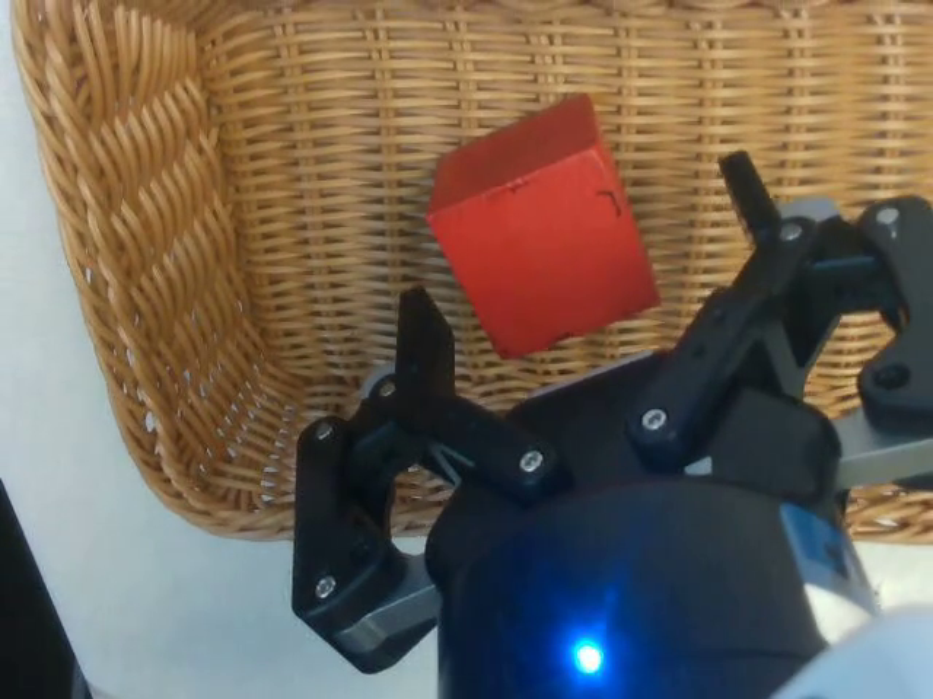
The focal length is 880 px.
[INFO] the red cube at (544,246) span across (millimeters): 50
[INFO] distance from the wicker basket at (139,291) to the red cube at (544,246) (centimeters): 11.9
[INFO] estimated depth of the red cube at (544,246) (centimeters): 23.8
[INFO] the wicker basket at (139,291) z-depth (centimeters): 26.0
